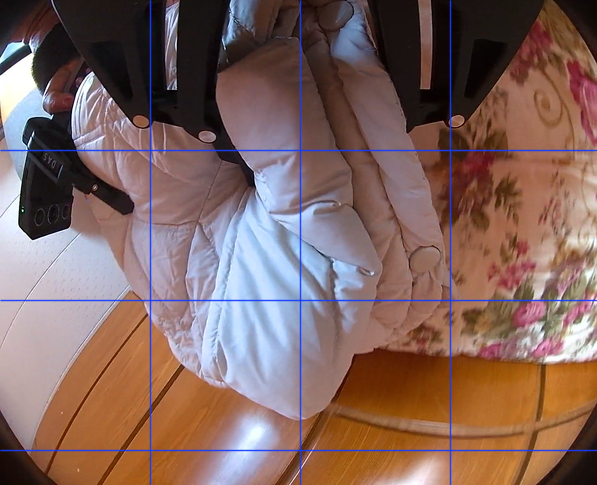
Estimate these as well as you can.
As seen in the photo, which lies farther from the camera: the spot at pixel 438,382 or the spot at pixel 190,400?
the spot at pixel 190,400
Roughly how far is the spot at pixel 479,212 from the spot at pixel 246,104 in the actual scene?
19.7 cm
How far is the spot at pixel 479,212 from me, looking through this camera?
15.6 cm
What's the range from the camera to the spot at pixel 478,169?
13.7 cm
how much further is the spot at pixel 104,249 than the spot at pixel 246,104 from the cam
81.5 cm
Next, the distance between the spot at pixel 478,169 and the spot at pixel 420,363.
35.3 cm
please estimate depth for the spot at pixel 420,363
33.2 cm
